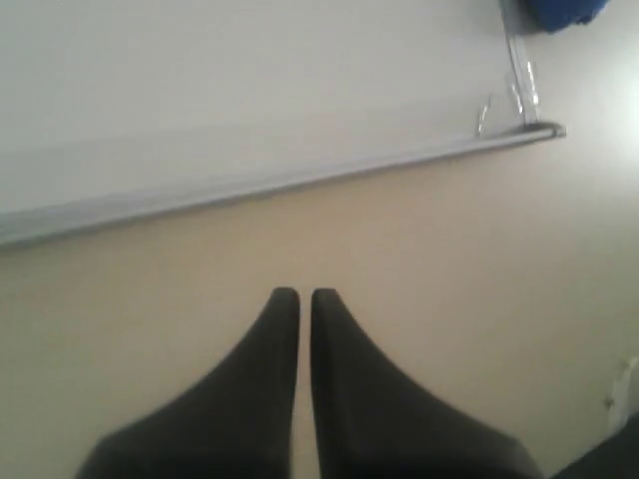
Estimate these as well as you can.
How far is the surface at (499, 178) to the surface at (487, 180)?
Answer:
approx 1.0 cm
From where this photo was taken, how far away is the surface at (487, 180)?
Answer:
Around 32.1 cm.
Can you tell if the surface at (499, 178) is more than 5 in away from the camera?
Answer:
yes
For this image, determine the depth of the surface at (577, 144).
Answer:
35.8 cm.
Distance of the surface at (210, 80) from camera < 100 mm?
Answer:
no
